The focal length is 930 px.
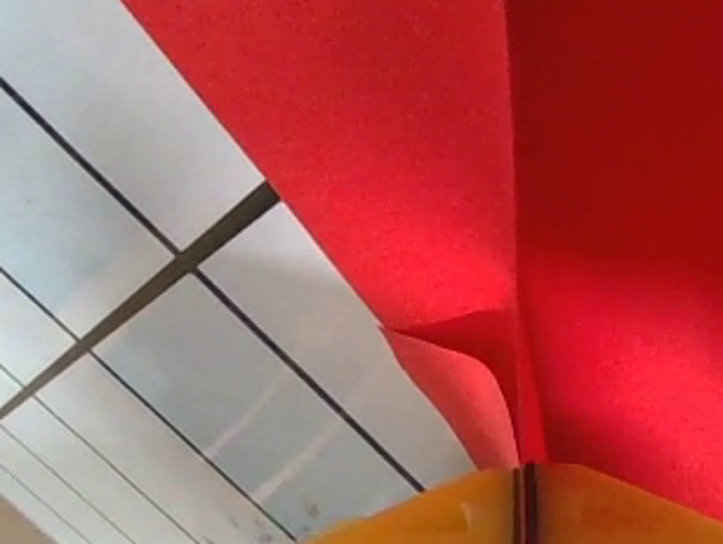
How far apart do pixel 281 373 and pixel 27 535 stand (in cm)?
53.1

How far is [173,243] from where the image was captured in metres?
0.186

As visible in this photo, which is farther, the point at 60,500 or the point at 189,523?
the point at 60,500

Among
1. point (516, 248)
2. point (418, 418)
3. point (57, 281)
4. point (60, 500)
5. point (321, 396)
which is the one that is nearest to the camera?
point (516, 248)

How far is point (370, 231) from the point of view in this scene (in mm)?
135

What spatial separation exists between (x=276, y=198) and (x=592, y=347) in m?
0.058

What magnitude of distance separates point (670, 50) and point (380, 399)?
111 millimetres

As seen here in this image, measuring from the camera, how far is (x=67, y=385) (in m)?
0.322

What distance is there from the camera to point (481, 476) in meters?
0.087

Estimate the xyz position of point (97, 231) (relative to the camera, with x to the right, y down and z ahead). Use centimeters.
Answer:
(-5.4, -0.9, 20.5)

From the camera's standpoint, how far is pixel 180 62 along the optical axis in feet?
0.438

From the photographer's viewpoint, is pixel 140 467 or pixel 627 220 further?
pixel 140 467

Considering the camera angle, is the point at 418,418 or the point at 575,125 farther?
the point at 418,418

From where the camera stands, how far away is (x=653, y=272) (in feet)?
0.325

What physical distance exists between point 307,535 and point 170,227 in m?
0.130

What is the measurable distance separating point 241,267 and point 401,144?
0.065m

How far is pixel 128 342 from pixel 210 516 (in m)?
0.106

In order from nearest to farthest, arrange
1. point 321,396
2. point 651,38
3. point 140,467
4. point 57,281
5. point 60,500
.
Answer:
point 651,38 → point 321,396 → point 57,281 → point 140,467 → point 60,500

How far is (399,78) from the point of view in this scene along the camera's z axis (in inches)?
4.26

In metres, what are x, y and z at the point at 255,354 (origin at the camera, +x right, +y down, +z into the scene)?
(-0.021, 0.017, 0.201)

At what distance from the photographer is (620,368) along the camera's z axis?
0.112 metres

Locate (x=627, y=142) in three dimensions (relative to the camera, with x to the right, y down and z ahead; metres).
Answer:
(0.027, -0.013, 0.090)

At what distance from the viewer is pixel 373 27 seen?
105 mm
